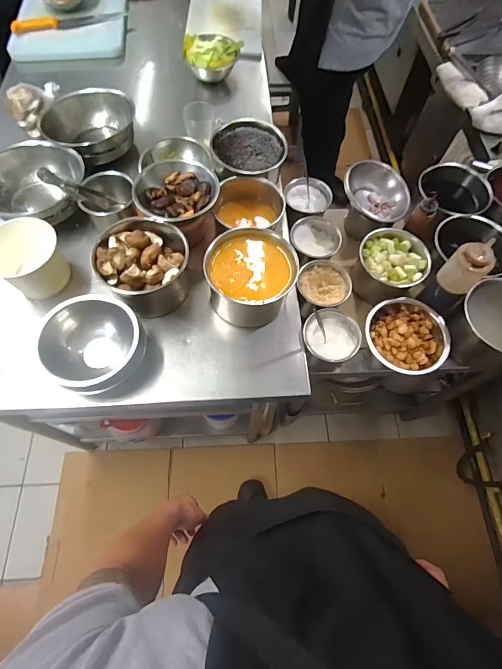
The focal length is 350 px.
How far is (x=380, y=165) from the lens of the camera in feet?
2.750

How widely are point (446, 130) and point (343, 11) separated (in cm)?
75.5

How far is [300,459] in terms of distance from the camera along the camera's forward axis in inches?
56.70

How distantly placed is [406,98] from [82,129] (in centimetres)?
162.8

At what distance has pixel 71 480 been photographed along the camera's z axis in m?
1.362

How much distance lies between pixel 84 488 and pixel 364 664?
1.433 meters

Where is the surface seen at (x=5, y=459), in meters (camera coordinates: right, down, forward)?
(-0.969, 0.494, 1.382)

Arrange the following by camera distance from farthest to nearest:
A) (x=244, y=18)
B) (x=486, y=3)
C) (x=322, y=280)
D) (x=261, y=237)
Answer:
(x=486, y=3) > (x=244, y=18) > (x=322, y=280) > (x=261, y=237)

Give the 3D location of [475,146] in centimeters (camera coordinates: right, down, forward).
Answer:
(73.4, -61.6, 114.7)

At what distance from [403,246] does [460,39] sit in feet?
4.334

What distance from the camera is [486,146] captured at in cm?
110.7

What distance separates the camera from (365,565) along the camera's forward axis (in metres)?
0.288

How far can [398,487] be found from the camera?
4.525 ft

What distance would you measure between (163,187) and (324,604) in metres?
0.741

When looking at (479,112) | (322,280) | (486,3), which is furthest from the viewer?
(486,3)

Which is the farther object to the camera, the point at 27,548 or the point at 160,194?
the point at 27,548

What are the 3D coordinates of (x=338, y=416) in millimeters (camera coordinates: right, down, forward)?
(373, 351, 1499)

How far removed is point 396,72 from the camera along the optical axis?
1.750 metres

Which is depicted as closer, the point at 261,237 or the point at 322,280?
the point at 261,237

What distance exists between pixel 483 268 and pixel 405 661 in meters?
0.665

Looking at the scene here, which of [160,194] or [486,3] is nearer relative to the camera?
[160,194]

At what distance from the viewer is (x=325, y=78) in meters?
1.304

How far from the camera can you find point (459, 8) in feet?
4.892
